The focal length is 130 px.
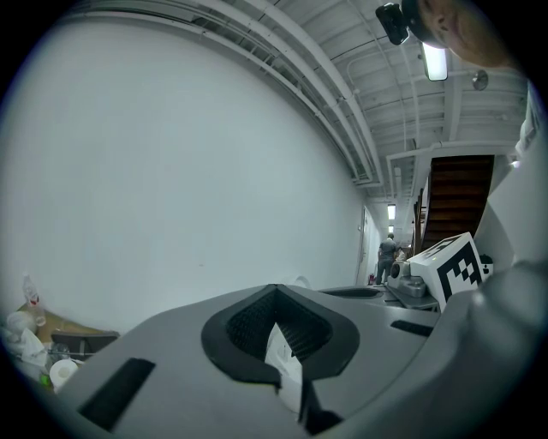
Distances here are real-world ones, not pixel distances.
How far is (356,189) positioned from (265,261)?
2.233 meters

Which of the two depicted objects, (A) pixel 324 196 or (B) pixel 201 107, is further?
(A) pixel 324 196

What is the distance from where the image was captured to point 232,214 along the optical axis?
25.53 inches

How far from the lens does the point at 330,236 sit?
1362 mm

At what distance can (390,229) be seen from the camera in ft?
12.608

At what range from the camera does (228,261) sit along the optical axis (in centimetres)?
62.9

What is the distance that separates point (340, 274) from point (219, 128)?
2035mm

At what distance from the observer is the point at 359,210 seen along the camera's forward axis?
2.218m

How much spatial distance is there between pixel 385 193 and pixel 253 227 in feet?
9.607

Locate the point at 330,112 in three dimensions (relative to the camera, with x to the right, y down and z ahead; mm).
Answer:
(657, -1256, 1191)

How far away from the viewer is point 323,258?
127.0cm

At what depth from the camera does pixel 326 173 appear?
52.49 inches

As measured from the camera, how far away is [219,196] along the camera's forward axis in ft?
1.981

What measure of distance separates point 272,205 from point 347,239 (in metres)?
1.483

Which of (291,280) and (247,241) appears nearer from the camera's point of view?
(247,241)

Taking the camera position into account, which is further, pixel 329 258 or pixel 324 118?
pixel 329 258

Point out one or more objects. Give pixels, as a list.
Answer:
- person (386, 254)

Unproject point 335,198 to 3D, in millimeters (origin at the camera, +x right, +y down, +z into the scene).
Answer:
(725, -255, 1460)
